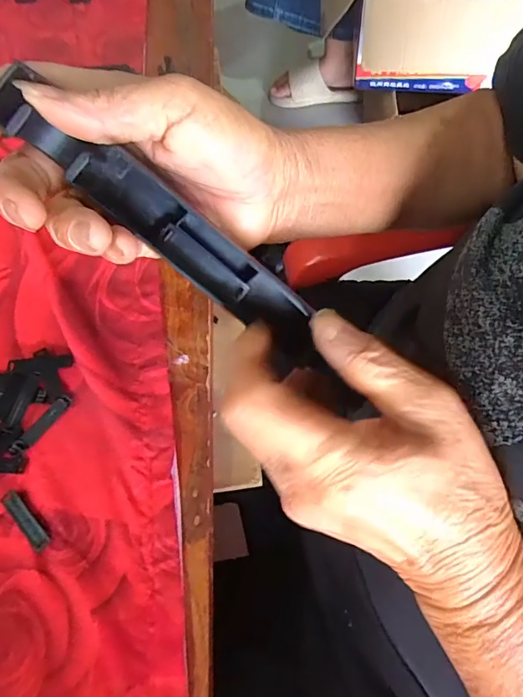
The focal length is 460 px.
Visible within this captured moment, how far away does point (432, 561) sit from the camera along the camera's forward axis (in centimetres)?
18.2

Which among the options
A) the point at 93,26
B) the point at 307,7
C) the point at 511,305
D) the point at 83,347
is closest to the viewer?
the point at 511,305

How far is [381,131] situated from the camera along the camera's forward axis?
259 mm

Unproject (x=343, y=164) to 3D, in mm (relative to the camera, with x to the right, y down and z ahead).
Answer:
(45, -101, 243)

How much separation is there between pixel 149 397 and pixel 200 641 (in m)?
0.156

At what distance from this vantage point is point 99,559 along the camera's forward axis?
316 millimetres

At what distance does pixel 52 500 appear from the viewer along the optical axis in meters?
0.331

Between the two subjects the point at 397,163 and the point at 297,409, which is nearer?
the point at 297,409

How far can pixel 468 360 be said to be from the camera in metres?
0.212

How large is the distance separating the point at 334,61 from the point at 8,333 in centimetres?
95.9

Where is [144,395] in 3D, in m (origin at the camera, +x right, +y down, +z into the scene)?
(-0.084, 0.033, 0.350)

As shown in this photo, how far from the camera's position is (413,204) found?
28.4cm

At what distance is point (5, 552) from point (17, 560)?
1.0 centimetres

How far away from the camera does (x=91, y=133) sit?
0.185 metres

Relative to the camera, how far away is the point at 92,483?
33.4 cm

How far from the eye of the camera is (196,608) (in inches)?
11.95

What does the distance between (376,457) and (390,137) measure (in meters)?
0.192

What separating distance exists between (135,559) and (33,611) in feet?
0.215

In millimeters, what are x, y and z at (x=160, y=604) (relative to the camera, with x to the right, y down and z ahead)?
(-60, 155, 304)

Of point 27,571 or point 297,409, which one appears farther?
point 27,571

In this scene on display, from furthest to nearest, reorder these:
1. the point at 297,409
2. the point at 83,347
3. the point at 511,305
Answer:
the point at 83,347
the point at 511,305
the point at 297,409

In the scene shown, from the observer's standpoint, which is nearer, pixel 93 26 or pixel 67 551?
pixel 67 551

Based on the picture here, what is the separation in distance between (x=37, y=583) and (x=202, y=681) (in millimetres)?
119
